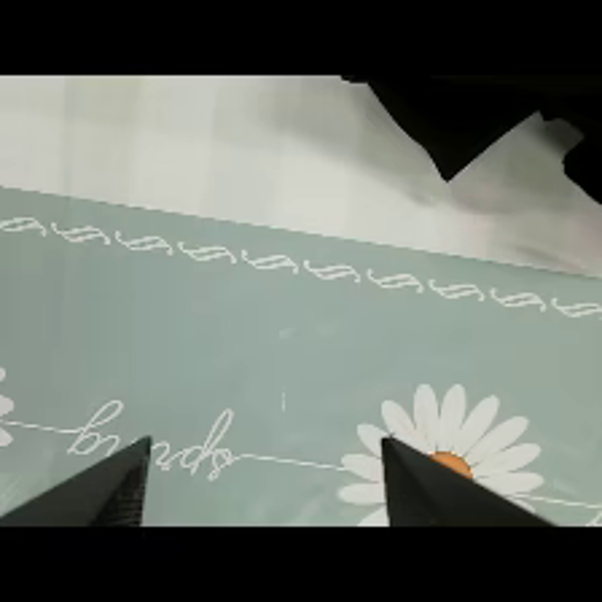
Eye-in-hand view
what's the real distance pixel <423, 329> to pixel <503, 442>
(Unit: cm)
Best guess: 8.8 cm.
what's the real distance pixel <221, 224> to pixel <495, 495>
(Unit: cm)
Best guess: 23.6 cm.
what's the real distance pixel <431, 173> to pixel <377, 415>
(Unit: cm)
Best guess: 14.3 cm.
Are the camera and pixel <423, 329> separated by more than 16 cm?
Yes.
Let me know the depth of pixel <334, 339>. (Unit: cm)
36.1 cm or so.
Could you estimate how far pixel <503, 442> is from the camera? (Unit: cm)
Estimated at 37.4 cm.
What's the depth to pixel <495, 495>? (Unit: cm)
About 14.8 cm.
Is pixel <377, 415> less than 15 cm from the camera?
No.
